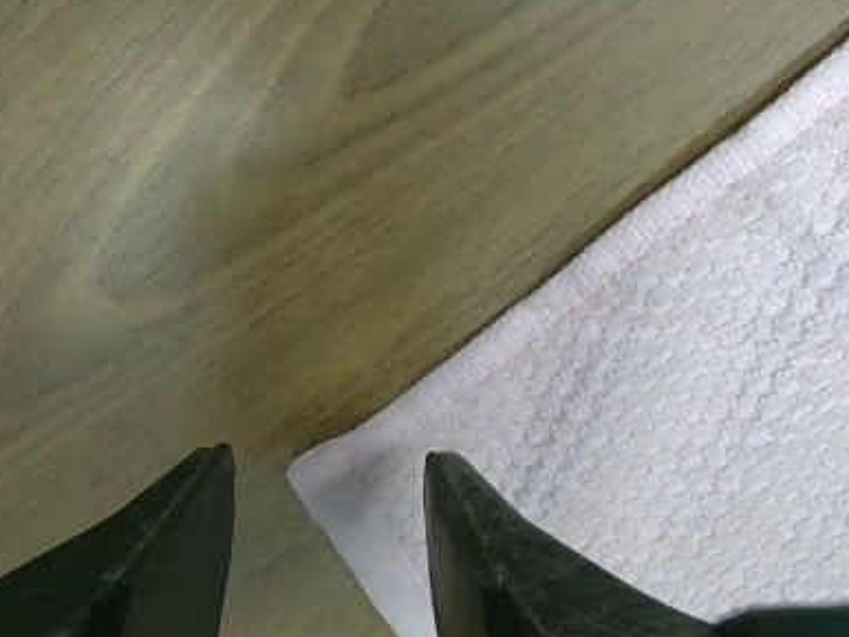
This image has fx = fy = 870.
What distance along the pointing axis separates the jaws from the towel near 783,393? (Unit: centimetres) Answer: About 2.0 cm, forward only.
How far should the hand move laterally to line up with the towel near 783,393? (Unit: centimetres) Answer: 8.8 cm to the right, roughly.
